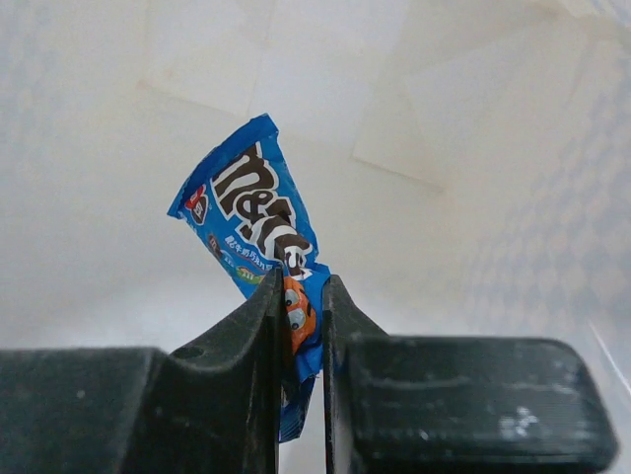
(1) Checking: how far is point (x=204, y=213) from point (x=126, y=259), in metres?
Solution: I get 0.120 m.
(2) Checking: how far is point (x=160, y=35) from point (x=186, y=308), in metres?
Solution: I get 0.258 m.
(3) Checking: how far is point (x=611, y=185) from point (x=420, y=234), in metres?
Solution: I get 0.252 m.
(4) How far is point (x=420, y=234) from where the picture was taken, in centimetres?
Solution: Approximately 31.7 cm.
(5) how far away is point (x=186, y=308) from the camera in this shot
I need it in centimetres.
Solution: About 24.3 cm from the camera.
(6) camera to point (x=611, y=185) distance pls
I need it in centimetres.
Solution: 40.9 cm, roughly.
